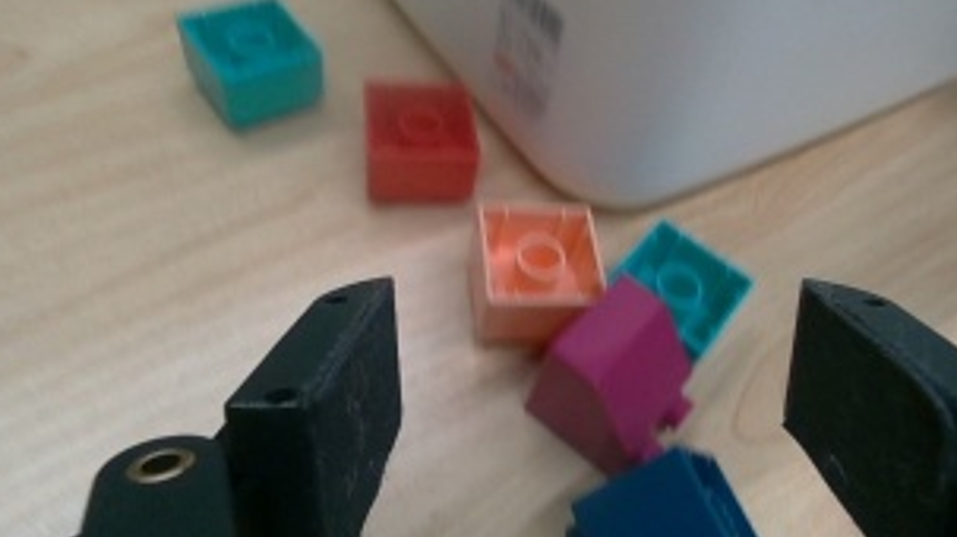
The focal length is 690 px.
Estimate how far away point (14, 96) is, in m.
0.203
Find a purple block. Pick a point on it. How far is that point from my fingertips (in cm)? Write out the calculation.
Where the fingertips would meet: pixel (586, 337), depth ~ 11.4 cm
Purple block: pixel (604, 396), depth ~ 15.3 cm
Forward = object depth - fingertip depth = 15.3 - 11.4 = 3.9 cm
Right of the fingertips ~ 0.8 cm
Down from the fingertips ~ 1.6 cm
Straight-line distance = sqrt(forward**2 + right**2 + down**2) = sqrt(3.9**2 + 0.8**2 + 1.6**2) = 4.3 cm
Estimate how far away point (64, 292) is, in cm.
17.1
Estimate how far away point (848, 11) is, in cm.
18.4
